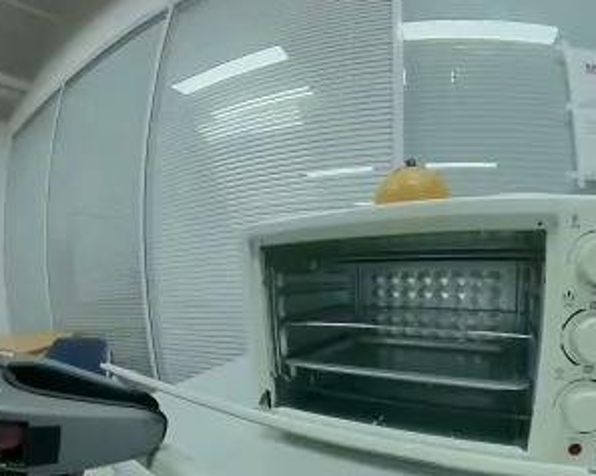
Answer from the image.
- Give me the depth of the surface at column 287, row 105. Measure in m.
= 1.091
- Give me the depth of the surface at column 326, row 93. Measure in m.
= 1.032
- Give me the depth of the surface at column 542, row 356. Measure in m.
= 0.180
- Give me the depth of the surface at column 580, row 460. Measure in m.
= 0.134
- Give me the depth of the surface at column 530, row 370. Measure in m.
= 0.209
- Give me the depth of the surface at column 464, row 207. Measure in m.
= 0.237
